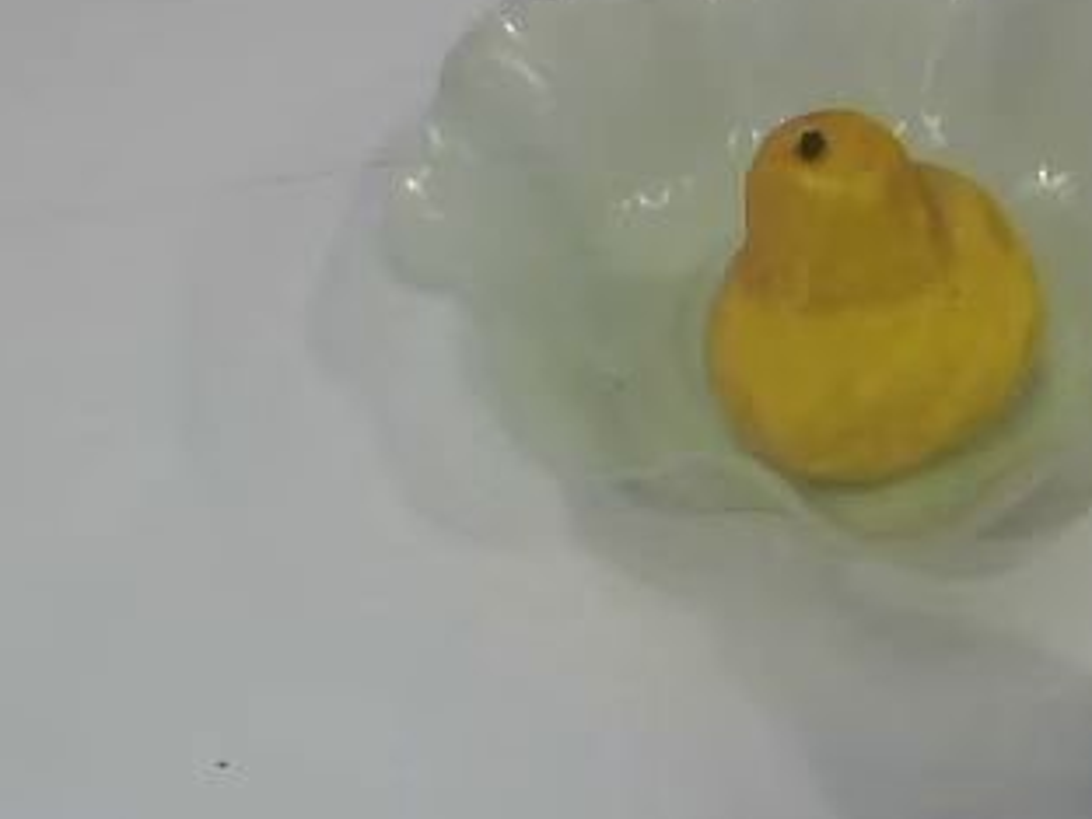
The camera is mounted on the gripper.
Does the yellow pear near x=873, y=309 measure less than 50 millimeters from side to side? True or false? false
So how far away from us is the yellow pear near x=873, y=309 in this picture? about 357 millimeters
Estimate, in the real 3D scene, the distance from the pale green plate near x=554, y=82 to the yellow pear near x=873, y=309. about 126 millimeters
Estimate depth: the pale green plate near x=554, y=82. about 436 millimeters
